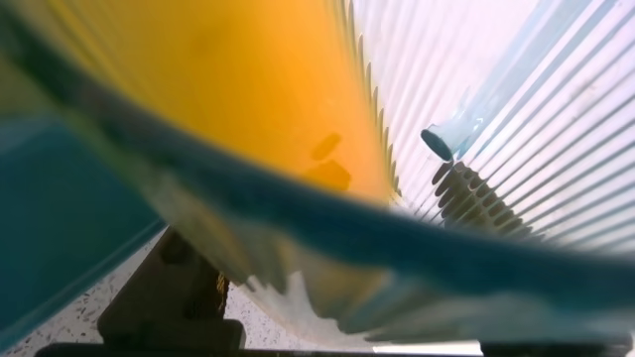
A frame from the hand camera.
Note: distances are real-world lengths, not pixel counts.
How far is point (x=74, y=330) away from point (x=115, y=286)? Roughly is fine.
Roughly 27 millimetres
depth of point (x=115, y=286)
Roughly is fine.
Roughly 180 millimetres
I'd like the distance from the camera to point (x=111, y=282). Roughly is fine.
Roughly 178 millimetres
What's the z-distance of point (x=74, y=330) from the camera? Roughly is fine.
Roughly 160 millimetres
